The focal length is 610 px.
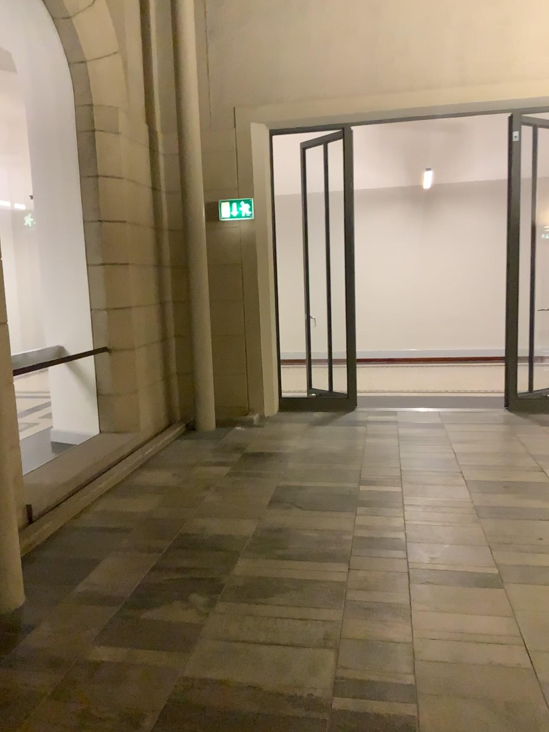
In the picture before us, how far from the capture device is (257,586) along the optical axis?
9.90ft

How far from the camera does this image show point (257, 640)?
2.57 metres

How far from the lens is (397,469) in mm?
4699

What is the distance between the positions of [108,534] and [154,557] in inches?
18.3

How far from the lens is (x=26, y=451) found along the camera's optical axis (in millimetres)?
4105

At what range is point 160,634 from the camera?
2631mm

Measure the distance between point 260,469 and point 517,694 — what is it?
289 cm

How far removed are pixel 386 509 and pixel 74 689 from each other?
2219mm

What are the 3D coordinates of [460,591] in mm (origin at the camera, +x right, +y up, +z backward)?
(890, -1113, -2898)

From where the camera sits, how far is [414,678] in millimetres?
2311

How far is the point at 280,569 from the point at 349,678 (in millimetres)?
910

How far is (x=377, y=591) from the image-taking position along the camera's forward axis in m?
2.93

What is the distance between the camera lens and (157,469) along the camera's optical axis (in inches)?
197

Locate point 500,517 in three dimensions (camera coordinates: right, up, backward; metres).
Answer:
(1.39, -0.98, -3.73)

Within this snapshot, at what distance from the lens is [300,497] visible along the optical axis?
421 centimetres

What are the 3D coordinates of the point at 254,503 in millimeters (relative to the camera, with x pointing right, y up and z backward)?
(-128, -988, -4145)

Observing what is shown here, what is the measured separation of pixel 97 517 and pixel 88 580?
865 mm
